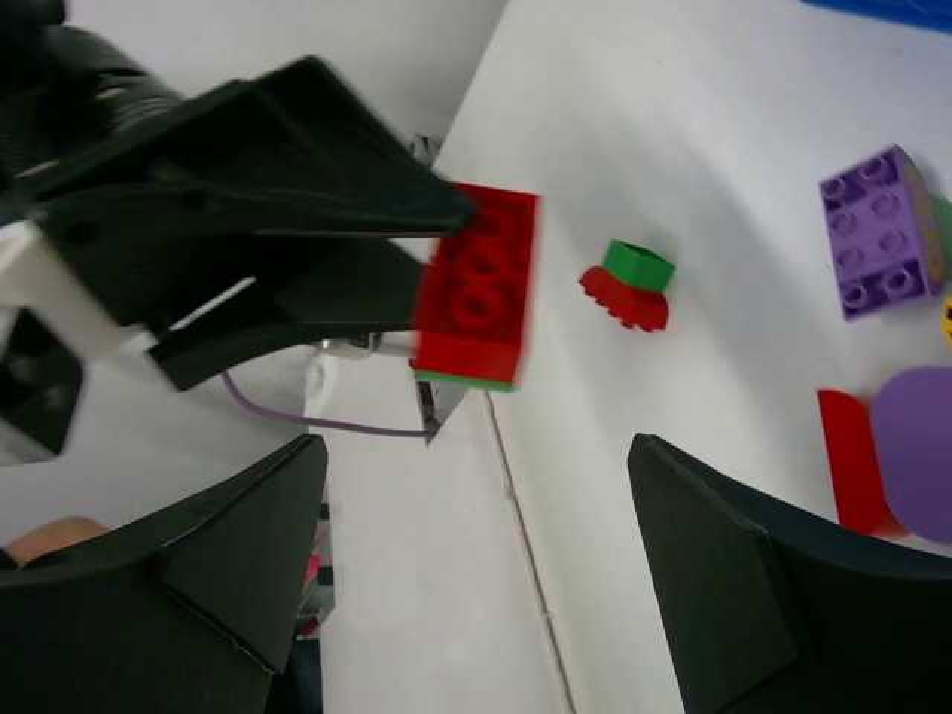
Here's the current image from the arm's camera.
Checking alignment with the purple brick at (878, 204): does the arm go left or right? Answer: right
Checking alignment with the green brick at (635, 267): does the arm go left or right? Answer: right
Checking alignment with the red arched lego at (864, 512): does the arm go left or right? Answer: right
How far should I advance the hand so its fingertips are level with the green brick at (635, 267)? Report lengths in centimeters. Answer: 20 centimeters
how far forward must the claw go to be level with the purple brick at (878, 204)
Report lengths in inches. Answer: 4 inches
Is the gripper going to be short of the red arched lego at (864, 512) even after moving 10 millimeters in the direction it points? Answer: yes
